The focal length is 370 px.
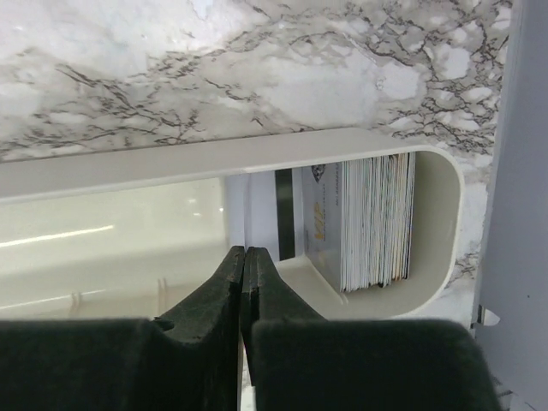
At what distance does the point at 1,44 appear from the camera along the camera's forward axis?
187mm

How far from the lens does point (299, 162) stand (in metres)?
0.17

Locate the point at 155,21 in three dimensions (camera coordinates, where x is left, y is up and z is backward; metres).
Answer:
(0.066, 0.101, -0.203)

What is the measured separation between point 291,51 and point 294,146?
0.216ft

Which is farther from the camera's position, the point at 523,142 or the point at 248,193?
the point at 523,142

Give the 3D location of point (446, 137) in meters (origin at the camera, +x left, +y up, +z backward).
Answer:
(-0.129, 0.051, -0.280)

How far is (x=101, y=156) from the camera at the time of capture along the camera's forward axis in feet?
0.69

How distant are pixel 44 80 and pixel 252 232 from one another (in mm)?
154

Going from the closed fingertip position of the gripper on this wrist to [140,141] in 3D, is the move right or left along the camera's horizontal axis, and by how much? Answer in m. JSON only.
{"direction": "left", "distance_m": 0.070}

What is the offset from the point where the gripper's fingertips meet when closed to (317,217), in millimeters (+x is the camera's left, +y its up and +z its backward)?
(-38, 12, -95)

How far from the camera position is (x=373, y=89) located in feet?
0.82

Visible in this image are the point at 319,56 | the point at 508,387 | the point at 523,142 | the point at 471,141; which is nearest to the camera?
the point at 319,56

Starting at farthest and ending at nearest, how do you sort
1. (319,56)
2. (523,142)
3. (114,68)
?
(523,142) > (319,56) > (114,68)

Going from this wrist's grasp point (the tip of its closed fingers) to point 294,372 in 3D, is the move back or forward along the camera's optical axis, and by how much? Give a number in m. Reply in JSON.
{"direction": "back", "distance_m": 0.118}

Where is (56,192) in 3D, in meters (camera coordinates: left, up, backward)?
(0.091, 0.006, -0.153)

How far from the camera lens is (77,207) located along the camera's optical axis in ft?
0.73

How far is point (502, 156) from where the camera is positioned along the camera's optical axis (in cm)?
34.9

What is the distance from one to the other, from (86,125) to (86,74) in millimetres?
28

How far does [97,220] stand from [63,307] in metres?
0.07

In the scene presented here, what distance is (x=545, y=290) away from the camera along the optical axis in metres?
0.34

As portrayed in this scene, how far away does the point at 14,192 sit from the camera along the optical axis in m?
0.15

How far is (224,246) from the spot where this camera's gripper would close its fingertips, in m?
0.11

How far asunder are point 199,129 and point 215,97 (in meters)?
0.02

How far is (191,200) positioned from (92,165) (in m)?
0.07

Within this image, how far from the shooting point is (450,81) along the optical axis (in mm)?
265

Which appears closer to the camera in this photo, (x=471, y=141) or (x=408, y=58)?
(x=408, y=58)

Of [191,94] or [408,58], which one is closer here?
[191,94]
